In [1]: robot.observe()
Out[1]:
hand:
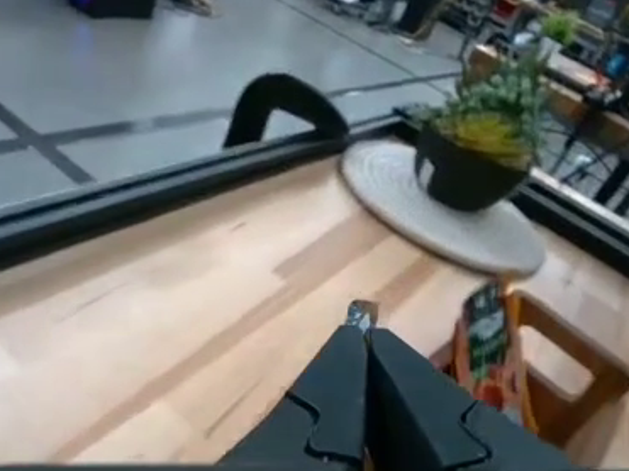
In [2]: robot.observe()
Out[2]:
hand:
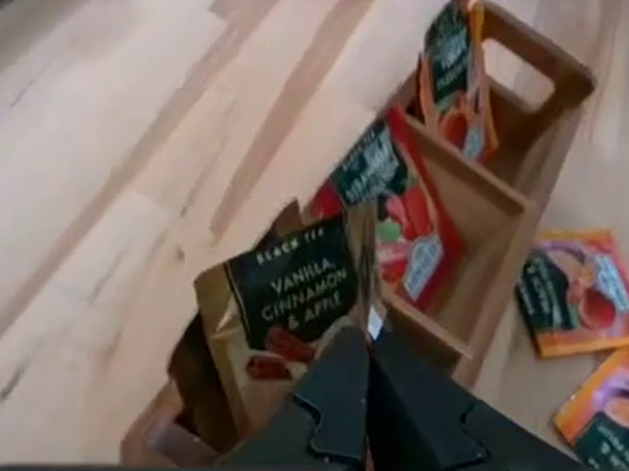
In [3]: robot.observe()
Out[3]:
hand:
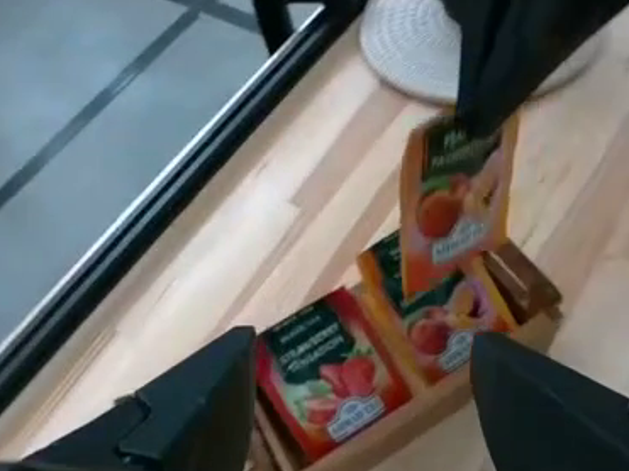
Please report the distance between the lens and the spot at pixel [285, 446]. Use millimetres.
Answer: 270 millimeters
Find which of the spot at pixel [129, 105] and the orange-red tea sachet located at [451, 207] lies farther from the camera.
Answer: the spot at pixel [129, 105]
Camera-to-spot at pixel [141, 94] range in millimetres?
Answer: 1834 millimeters
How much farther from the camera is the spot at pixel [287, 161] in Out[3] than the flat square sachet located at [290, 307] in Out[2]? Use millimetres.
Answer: 289 millimeters
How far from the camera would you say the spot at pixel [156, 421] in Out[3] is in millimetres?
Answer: 67 millimeters
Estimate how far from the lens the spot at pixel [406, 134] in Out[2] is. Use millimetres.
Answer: 225 millimeters
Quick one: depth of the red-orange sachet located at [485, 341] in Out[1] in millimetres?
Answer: 244 millimeters
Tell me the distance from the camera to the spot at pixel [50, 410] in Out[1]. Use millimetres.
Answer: 203 millimeters
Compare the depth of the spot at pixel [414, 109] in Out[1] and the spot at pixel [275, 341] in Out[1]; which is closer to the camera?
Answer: the spot at pixel [275, 341] in Out[1]
